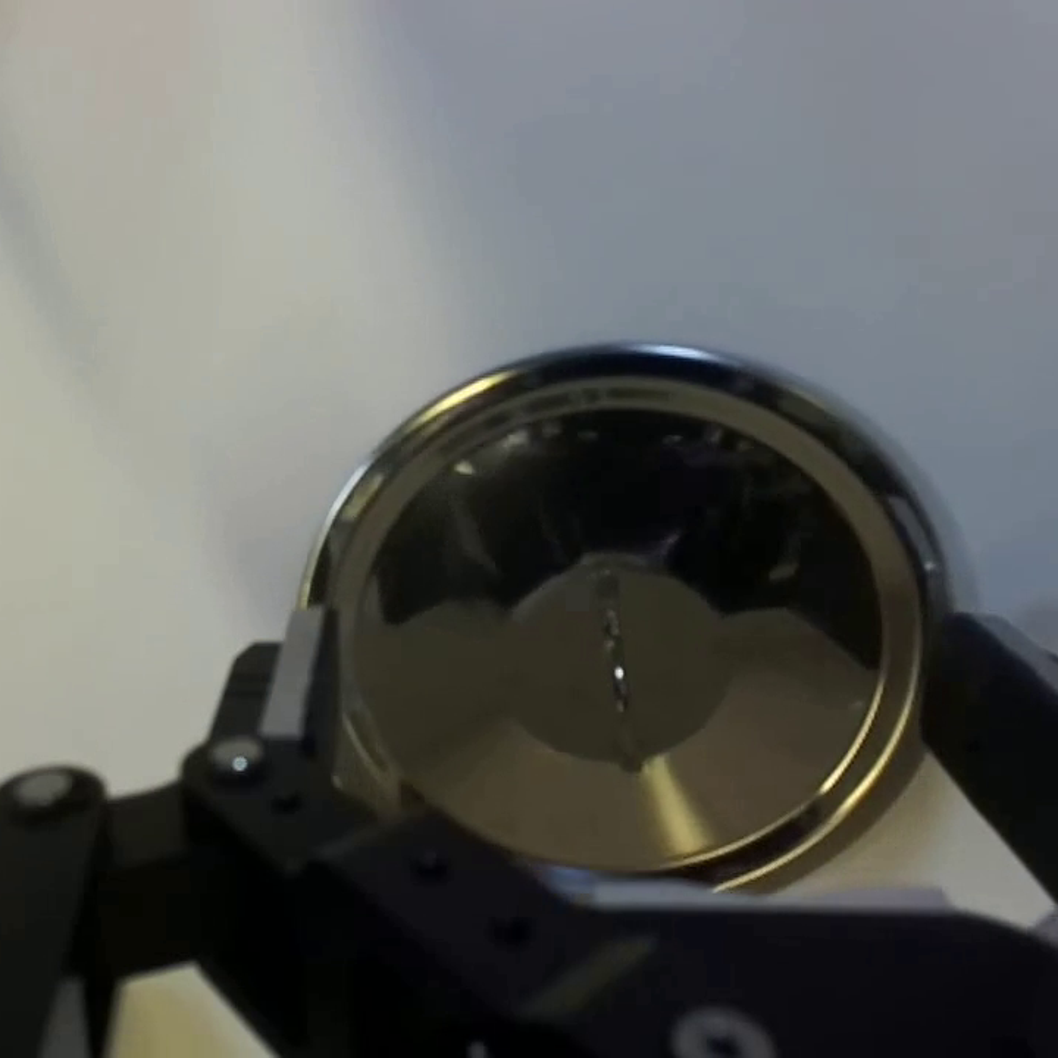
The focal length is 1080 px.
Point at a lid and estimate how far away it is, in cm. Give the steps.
Location: (623, 567)
Edge pixels: (316, 548), (920, 663)
Size in the image = sqrt((920 - 316)**2 + (663 - 548)**2) = 615 px
True size ~ 9.4 cm
Distance = focal length * true size / size in the image = 1080 * 9.4 / 615 = 16.5 cm
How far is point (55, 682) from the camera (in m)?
0.188
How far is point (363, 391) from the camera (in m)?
0.164
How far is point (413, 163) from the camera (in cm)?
15.2
